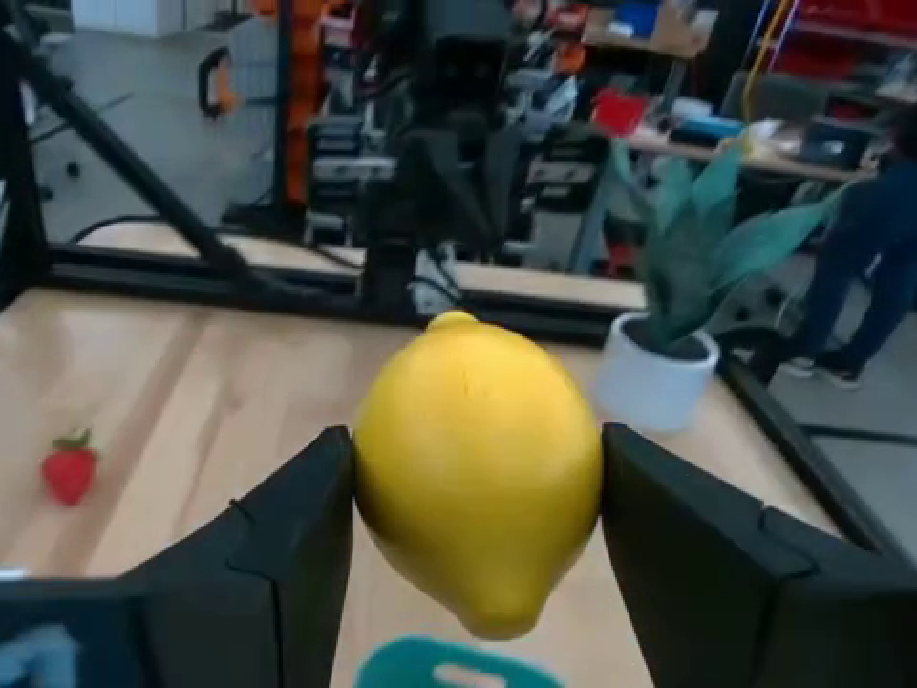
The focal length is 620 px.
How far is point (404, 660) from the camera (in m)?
0.289
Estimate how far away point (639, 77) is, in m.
3.539
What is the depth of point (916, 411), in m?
2.392
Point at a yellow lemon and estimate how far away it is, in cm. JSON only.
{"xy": [474, 469], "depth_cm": 9.0}
